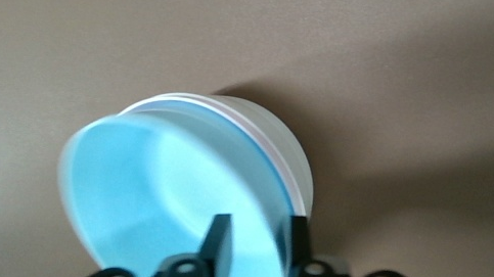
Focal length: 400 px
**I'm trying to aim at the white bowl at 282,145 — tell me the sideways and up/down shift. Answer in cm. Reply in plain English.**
Lining the jaws up with the white bowl at 282,145 requires a translation of 0.9 centimeters to the right and 3.3 centimeters up.

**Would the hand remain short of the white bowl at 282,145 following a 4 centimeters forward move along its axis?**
No.

